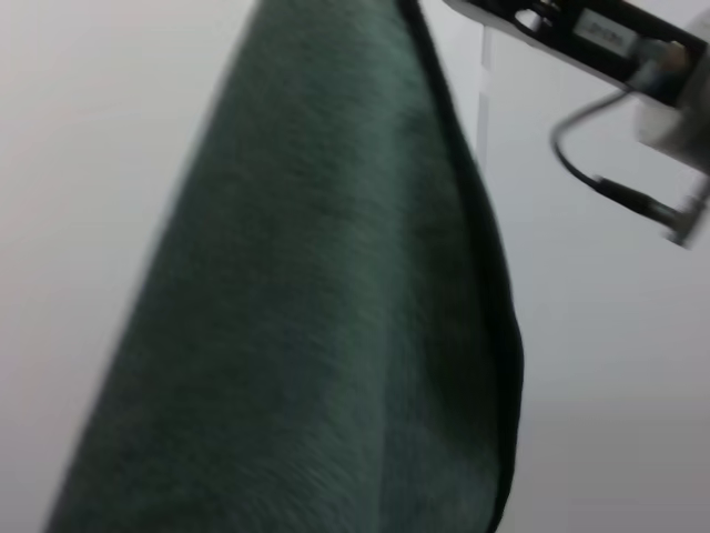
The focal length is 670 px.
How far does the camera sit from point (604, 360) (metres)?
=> 0.804 m, roughly.
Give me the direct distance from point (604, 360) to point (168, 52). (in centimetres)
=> Around 58.9 cm.
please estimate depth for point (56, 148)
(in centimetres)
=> Maybe 45.2 cm.
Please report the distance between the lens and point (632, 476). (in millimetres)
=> I'd estimate 751 mm.
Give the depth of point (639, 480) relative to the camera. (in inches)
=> Around 29.4 in.
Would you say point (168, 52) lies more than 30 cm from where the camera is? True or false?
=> True
